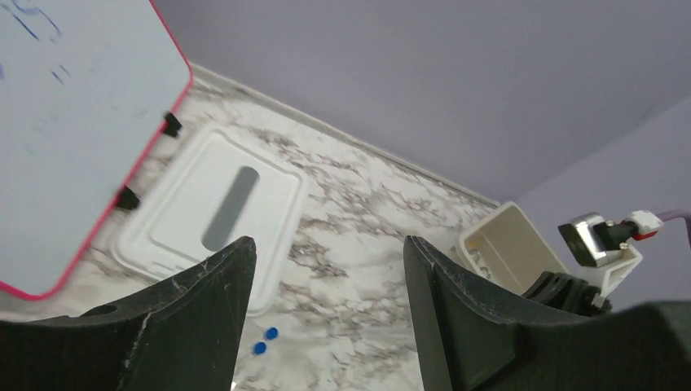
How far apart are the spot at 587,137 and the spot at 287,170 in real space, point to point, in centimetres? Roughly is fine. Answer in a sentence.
In the real scene, the spot at 587,137 and the spot at 287,170 are separated by 73cm, point to point.
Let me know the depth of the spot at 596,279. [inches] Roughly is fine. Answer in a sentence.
In this image, the depth of the spot at 596,279 is roughly 11in.
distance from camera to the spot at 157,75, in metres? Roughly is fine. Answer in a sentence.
In camera coordinates, the spot at 157,75 has a depth of 0.52m.
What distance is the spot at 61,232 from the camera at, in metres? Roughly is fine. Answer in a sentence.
Measured from the camera, the spot at 61,232 is 0.37m away.
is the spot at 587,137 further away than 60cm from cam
yes
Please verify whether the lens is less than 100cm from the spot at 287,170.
yes
